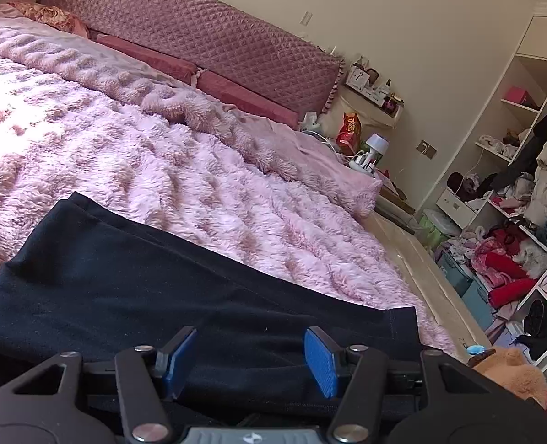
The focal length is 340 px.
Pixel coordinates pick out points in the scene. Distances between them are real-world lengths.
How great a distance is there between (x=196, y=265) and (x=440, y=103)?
8.249 ft

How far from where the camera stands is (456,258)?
202.5 centimetres

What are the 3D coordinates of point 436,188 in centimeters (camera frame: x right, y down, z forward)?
(131.2, -29.2, 254.3)

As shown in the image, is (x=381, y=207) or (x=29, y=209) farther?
(x=381, y=207)

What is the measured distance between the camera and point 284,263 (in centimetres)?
43.5

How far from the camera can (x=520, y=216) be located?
1.718 metres

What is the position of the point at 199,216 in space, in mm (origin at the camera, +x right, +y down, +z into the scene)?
(-93, -8, 429)

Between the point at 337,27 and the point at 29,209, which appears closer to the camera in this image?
the point at 29,209

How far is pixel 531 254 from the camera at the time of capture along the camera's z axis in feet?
5.129

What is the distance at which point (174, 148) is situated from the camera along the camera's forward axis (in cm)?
56.7

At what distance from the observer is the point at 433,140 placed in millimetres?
2374

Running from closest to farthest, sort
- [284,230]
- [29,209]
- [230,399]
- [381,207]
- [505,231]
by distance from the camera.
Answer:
[230,399], [29,209], [284,230], [381,207], [505,231]

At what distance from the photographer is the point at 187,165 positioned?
0.551 meters

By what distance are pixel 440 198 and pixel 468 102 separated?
2.685 ft

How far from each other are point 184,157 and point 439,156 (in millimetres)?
2406

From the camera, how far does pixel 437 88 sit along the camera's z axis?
2195 millimetres

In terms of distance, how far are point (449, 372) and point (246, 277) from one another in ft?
0.934

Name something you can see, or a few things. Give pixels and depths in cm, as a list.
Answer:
- blanket (21, 152): 34.1 cm
